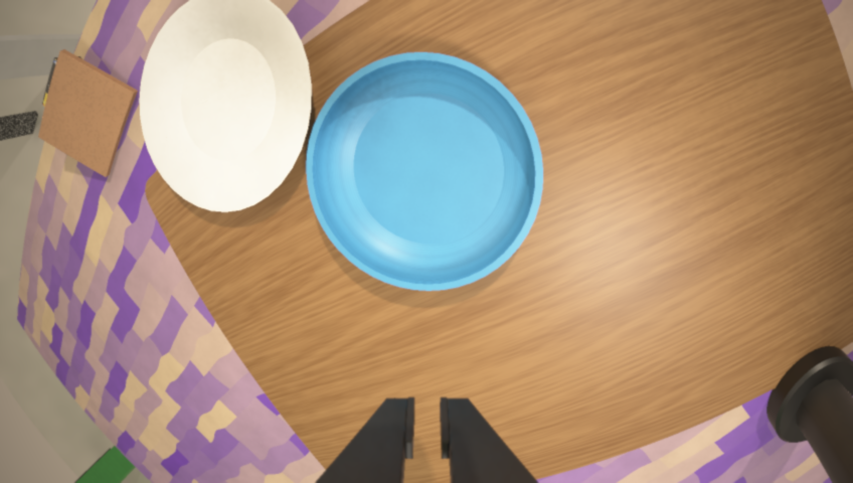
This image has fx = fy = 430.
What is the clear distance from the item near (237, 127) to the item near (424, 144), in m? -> Approx. 0.007 m.
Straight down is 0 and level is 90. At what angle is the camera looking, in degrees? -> Approx. 22 degrees.
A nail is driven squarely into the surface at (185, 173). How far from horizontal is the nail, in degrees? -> Approx. 67 degrees.
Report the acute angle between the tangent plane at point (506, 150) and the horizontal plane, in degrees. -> Approx. 27 degrees.
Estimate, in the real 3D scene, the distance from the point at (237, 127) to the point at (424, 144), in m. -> Approx. 0.134 m.
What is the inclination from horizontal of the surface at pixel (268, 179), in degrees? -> Approx. 23 degrees.
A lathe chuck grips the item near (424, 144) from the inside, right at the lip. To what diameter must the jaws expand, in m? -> Approx. 0.129 m.
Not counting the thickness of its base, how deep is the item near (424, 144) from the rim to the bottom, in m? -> Approx. 0.022 m.
